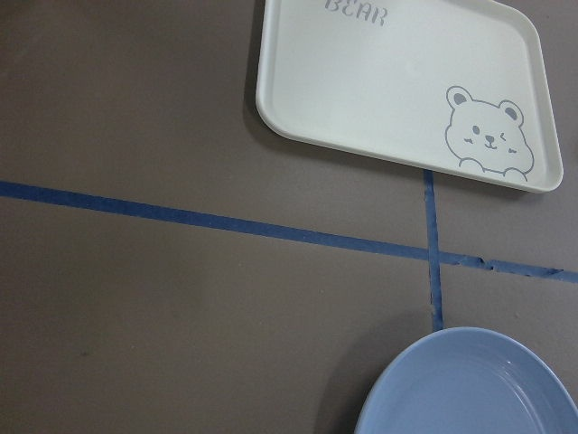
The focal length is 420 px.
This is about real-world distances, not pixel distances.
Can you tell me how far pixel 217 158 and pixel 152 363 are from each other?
0.148 m

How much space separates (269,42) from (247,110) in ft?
0.224

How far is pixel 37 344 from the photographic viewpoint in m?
0.242

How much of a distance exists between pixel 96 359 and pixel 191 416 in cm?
6.7

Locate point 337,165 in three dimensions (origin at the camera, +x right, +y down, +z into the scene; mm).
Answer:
(39, -44, 344)

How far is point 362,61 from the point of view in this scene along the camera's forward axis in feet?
1.260

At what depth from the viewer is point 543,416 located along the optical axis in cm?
32.5

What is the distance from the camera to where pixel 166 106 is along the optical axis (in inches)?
12.27

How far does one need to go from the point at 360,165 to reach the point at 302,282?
0.373 feet

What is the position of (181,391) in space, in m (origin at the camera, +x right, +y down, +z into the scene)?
(-0.066, 0.106, 0.259)

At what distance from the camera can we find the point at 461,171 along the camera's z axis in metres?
0.368

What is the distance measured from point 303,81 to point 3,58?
0.220m

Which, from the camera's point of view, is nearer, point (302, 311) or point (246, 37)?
point (302, 311)

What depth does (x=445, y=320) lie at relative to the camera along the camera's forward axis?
1.094 feet

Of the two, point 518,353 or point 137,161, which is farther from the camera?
point 518,353

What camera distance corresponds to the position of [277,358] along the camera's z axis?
0.284 m

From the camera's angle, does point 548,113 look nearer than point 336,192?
No

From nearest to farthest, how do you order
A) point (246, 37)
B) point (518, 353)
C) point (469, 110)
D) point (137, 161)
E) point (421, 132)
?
point (137, 161)
point (518, 353)
point (246, 37)
point (421, 132)
point (469, 110)

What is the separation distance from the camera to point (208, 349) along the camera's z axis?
271mm

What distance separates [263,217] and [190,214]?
0.173ft

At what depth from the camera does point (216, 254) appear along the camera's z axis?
0.954 ft

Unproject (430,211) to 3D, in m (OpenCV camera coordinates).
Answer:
(0.121, -0.007, 0.360)

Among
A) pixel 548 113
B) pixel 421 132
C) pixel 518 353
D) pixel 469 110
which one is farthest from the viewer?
pixel 548 113
